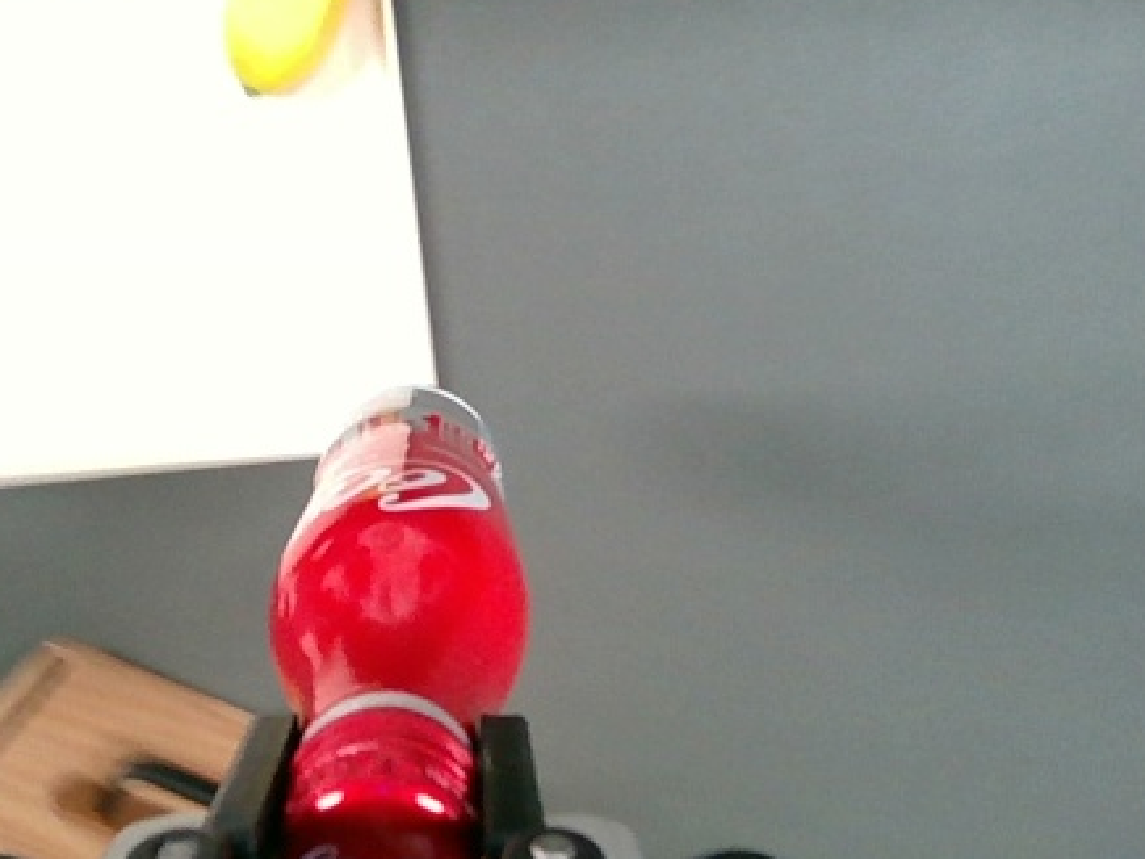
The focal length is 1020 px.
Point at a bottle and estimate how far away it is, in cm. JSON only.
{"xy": [403, 587], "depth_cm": 17.5}
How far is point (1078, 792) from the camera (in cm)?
56.8
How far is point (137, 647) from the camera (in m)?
0.566
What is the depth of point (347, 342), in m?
0.516
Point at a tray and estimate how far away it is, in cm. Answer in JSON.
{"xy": [108, 264], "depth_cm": 51.0}
